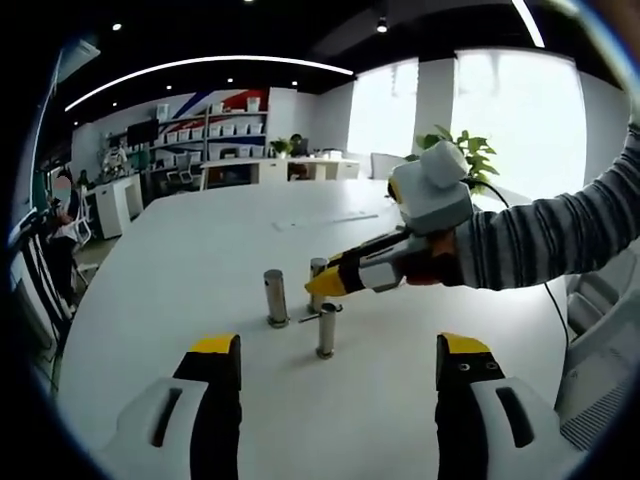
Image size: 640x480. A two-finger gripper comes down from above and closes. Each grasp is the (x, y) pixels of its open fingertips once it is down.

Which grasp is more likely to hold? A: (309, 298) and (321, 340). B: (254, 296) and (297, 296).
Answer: B

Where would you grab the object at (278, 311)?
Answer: [[251, 301], [300, 298]]

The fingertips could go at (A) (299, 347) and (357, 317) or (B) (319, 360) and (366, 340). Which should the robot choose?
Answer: A

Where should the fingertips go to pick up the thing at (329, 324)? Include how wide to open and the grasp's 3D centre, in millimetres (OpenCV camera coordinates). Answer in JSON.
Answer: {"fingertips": [[303, 329], [354, 334]], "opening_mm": 46, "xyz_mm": [-3, 78, 178]}

